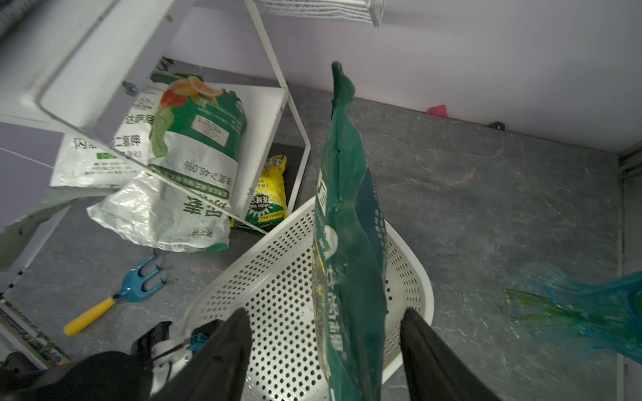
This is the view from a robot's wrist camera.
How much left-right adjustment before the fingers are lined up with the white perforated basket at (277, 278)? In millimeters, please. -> That's 87 millimetres to the left.
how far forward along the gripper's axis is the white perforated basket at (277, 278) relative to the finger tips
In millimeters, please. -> Close to 250 millimetres.
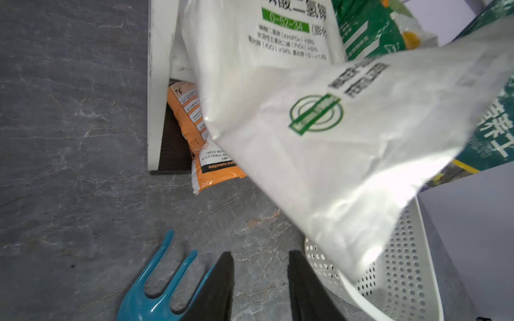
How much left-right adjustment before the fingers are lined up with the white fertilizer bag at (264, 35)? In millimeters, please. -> That's 4 millimetres to the right.
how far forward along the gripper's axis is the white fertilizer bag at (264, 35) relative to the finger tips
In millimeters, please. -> Close to 90 millimetres.
